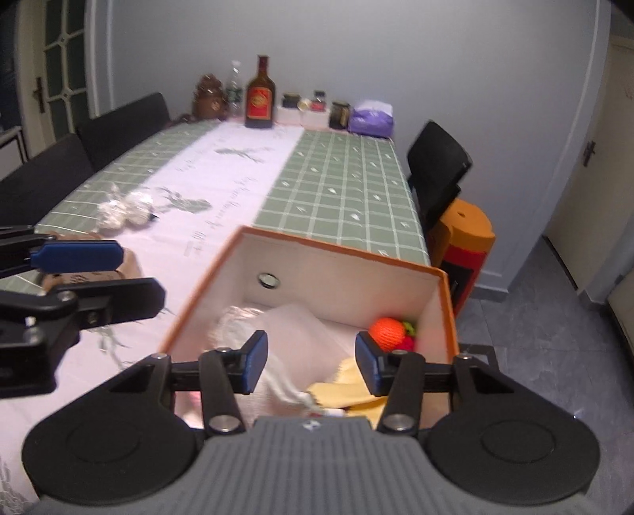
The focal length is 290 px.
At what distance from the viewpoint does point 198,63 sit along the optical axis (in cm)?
87.7

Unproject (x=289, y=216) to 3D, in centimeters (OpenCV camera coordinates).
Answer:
(-4.0, -8.9, 51.6)

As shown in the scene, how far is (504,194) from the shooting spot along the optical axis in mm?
1079

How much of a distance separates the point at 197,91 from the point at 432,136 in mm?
817

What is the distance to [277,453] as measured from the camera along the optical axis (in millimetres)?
46

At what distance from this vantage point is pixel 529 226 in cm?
114.5

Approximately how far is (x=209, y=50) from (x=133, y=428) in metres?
1.208

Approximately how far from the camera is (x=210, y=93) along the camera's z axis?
0.888 metres

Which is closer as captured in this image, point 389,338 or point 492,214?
point 389,338

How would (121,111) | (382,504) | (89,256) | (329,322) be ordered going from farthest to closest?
(121,111)
(329,322)
(89,256)
(382,504)

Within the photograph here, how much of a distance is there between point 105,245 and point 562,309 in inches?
88.96

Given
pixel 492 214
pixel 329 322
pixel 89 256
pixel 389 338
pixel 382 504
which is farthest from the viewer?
pixel 492 214

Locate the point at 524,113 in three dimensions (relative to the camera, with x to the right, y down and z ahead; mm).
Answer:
(836, -607, 829)

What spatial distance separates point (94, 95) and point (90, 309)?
1.526 metres

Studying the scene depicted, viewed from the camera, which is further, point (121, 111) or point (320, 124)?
point (320, 124)

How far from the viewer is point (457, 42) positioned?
723 millimetres

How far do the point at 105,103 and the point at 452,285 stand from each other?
68.07 inches

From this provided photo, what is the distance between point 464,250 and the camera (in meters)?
0.925

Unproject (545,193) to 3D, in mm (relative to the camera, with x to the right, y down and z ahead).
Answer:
(1063, -337, 1018)

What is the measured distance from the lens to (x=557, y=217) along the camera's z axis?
6.313 feet

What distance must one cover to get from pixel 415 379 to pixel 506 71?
1.223 metres

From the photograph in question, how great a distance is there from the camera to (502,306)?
56.64 inches

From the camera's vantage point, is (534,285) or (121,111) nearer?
(121,111)
